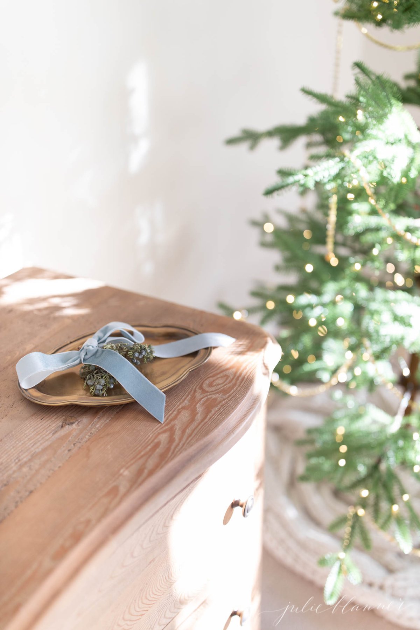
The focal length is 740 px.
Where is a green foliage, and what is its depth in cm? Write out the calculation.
Position in the image: (103, 377)
Edge pixels: (84, 386), (147, 344)
Size in the image = √((147 − 84)² + (386 − 344)²) = 76 px
Real size ≈ 9.8 cm
Distance from the camera = focal length × real size ÷ size in the image = 740 × 9.8 ÷ 76 = 95.4 cm
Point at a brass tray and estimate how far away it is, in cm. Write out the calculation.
Position in the image: (117, 396)
Edge pixels: (26, 397), (211, 348)
Size in the image = √((211 − 26)² + (397 − 348)²) = 191 px
Real size ≈ 25.1 cm
Distance from the camera = focal length × real size ÷ size in the image = 740 × 25.1 ÷ 191 = 97.2 cm
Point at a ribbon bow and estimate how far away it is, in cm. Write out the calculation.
Position in the image: (116, 361)
Edge pixels: (15, 368), (233, 340)
Size in the image = √((233 − 15)² + (368 − 340)²) = 220 px
Real size ≈ 28.1 cm
Distance from the camera = focal length × real size ÷ size in the image = 740 × 28.1 ÷ 220 = 94.5 cm
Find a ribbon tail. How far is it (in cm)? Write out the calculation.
Position in the image: (192, 344)
Edge pixels: (154, 352), (233, 337)
Size in the image = √((233 − 154)² + (352 − 337)²) = 80 px
Real size ≈ 11.0 cm
Distance from the camera = focal length × real size ÷ size in the image = 740 × 11.0 ÷ 80 = 101.8 cm
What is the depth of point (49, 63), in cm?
136.3
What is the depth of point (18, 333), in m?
1.075
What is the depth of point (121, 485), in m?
0.809
